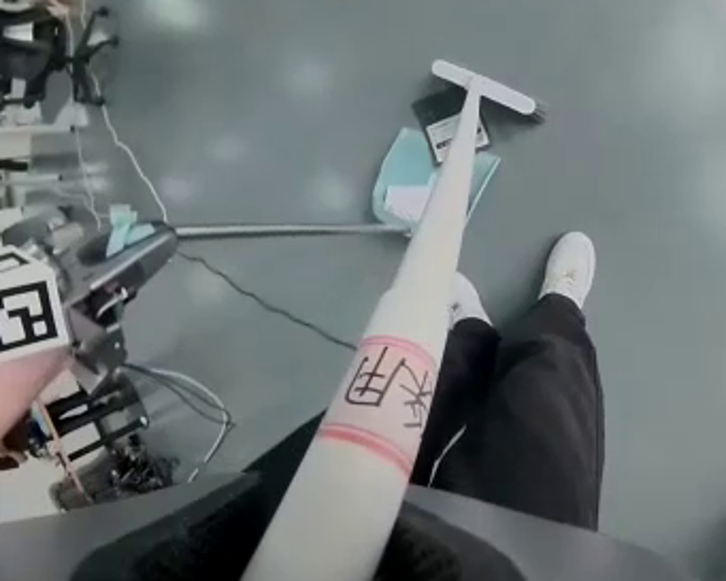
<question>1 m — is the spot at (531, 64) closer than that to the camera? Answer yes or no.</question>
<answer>Yes.</answer>
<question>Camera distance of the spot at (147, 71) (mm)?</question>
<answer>1226 mm.</answer>
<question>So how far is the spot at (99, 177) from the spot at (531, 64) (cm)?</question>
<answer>235.1 cm.</answer>
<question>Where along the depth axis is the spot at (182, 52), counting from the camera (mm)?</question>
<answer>1093 mm.</answer>
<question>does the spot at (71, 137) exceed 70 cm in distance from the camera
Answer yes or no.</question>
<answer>Yes.</answer>
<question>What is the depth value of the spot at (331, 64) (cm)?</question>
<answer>84.6 cm.</answer>
